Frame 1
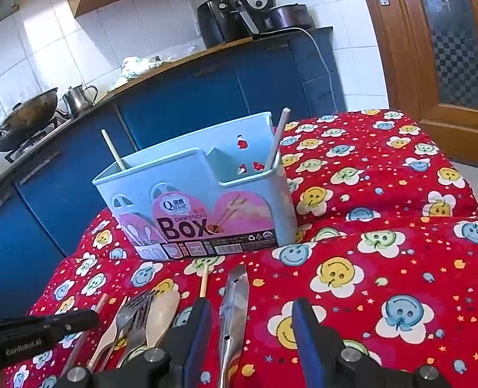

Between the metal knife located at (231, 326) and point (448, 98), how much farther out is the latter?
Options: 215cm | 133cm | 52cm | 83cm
83cm
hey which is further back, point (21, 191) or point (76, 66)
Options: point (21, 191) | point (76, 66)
point (76, 66)
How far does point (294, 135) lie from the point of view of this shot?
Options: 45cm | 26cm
45cm
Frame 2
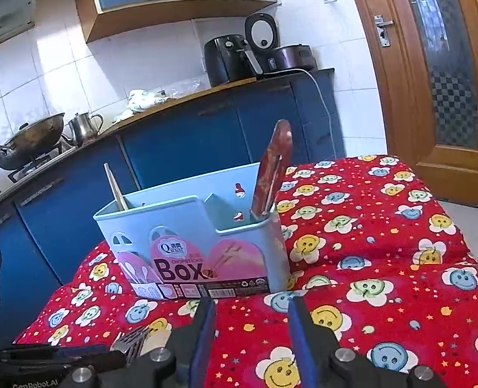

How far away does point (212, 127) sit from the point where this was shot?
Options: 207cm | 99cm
99cm
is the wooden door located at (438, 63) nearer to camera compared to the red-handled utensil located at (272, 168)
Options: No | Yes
No
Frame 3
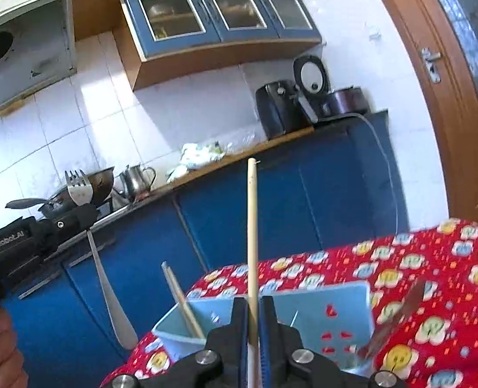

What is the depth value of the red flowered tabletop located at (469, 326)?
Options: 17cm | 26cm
17cm
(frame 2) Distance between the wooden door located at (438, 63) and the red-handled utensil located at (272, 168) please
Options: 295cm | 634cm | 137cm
137cm
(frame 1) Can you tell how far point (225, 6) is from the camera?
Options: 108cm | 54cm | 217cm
108cm
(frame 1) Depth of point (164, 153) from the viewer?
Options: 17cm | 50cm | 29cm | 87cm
29cm
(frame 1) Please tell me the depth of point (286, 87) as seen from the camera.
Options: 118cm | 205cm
118cm
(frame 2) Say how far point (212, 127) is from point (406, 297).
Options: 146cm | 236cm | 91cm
91cm
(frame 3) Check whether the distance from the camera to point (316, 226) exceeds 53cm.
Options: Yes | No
Yes
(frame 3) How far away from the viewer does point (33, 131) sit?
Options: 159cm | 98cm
98cm
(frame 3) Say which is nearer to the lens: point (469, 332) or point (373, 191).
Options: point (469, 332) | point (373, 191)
point (469, 332)
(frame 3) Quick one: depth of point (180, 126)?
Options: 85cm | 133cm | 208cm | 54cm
133cm
